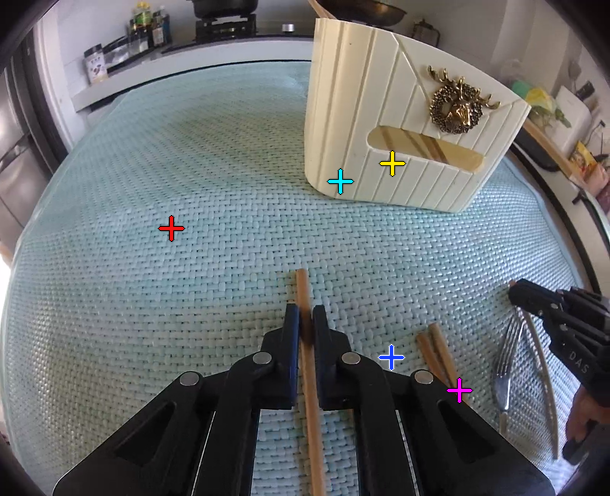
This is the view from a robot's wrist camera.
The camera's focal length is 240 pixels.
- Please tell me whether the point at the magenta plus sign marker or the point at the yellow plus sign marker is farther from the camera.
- The point at the yellow plus sign marker
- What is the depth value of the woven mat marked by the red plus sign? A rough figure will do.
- 15cm
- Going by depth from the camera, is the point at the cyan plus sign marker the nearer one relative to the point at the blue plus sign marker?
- No
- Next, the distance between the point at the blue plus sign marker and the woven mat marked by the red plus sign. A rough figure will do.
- 16cm
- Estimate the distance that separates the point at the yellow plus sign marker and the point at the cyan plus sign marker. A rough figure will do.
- 4cm
